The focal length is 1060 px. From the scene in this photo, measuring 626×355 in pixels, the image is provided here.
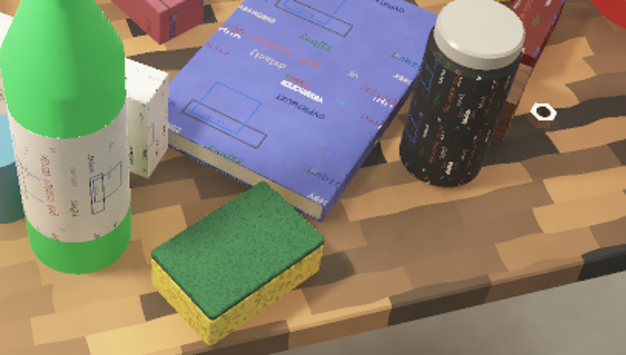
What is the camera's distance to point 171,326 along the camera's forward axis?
74.2 centimetres

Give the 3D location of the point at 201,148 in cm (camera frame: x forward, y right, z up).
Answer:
(82.8, -8.8, 2.2)

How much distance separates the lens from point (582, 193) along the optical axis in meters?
0.861

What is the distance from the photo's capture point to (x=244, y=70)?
877 millimetres

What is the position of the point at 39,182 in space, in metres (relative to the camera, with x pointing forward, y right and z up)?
(0.683, -0.178, -0.004)

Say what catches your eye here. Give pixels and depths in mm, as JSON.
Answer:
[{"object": "bottle", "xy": [65, 96], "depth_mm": 616}]

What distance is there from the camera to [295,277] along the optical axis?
2.491 ft

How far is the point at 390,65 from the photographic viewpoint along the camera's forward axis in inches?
35.40

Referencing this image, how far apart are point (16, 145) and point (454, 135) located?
31.9 cm

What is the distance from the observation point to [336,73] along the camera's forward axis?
0.887 m

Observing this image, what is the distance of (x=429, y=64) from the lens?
76.8 cm

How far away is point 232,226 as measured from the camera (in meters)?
0.752
